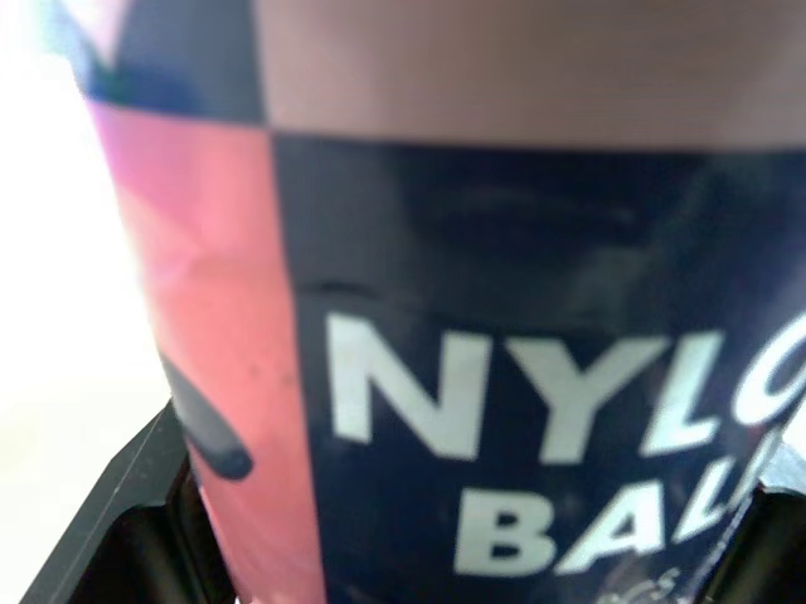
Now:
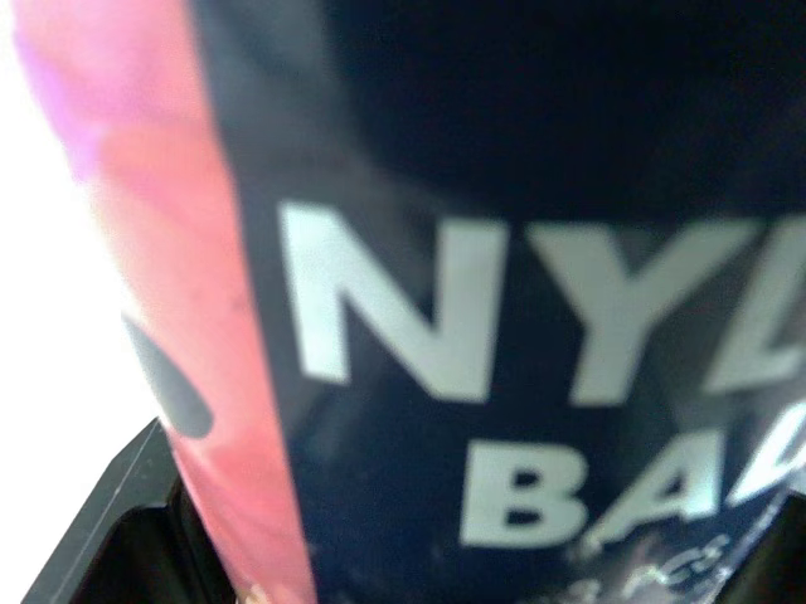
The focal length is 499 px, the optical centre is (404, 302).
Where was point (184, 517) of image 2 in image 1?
on the gripper
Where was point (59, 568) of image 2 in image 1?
on the gripper
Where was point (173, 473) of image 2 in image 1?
on the gripper
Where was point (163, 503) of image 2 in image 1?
on the gripper
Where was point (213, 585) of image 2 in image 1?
on the gripper
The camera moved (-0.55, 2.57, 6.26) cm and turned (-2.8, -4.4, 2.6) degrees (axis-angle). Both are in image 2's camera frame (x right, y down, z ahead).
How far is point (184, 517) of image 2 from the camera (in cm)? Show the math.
Match in image 1: it moves with the camera, so can't triangulate
Depth ≈ 6.0 cm
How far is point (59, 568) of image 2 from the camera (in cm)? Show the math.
Match in image 1: it moves with the camera, so can't triangulate
Depth ≈ 5.4 cm
